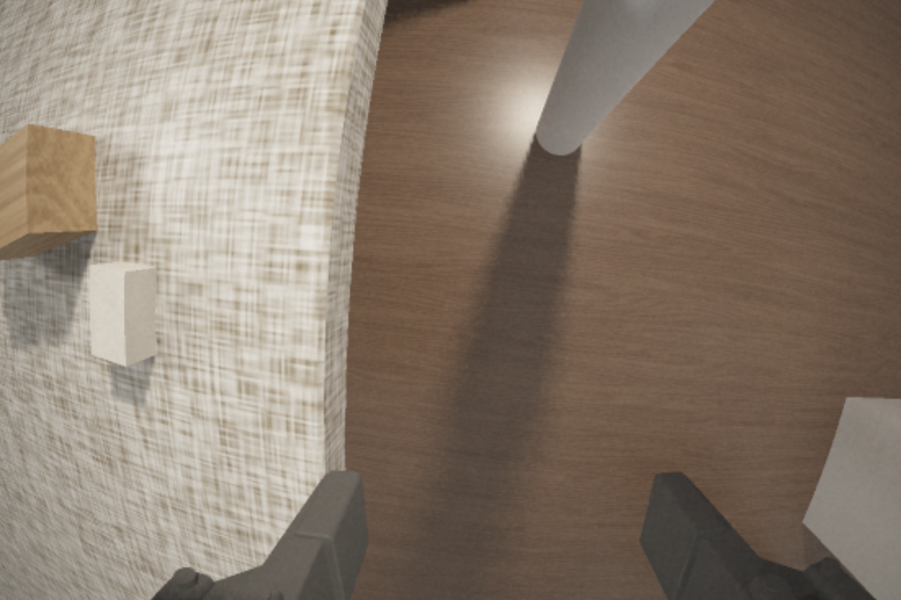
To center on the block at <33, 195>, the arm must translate left.
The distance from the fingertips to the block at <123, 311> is 15.2 centimeters.
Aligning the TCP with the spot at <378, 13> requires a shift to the left.
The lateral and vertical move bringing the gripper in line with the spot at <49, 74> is 23.5 centimeters to the left and 17.2 centimeters up.
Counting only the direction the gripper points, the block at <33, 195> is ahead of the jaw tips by 1.9 centimeters.
